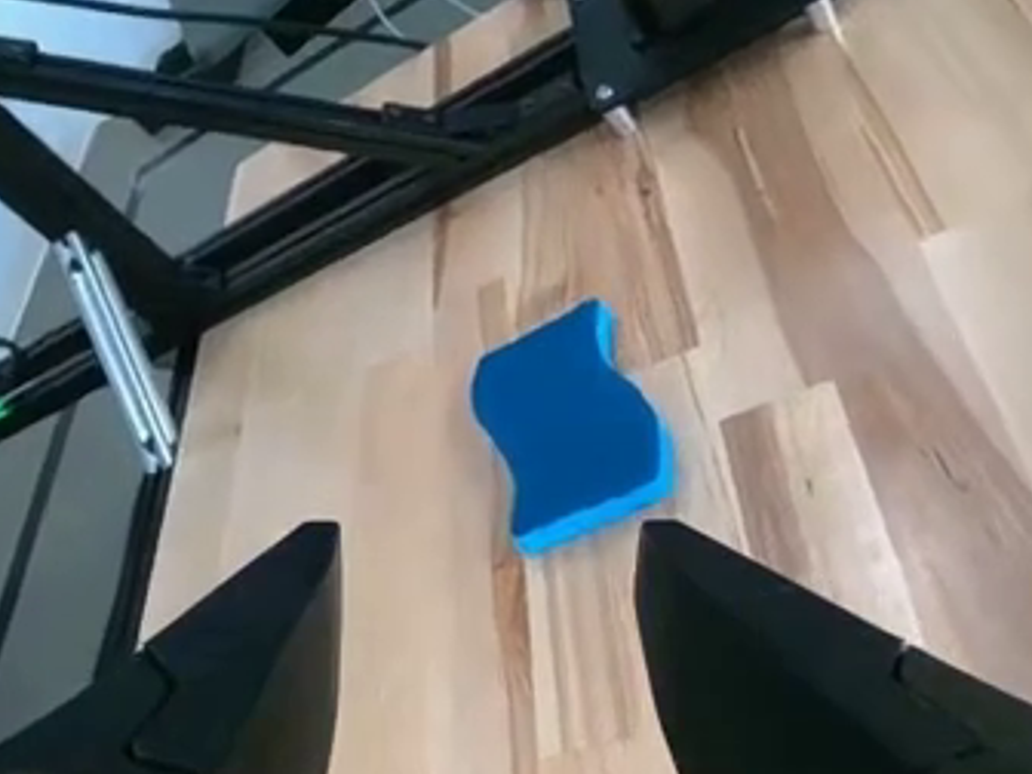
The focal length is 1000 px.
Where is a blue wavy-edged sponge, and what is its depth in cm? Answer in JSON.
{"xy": [569, 422], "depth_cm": 41.2}
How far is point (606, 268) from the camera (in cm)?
47.4
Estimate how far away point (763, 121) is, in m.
0.466
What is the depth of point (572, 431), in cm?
40.8
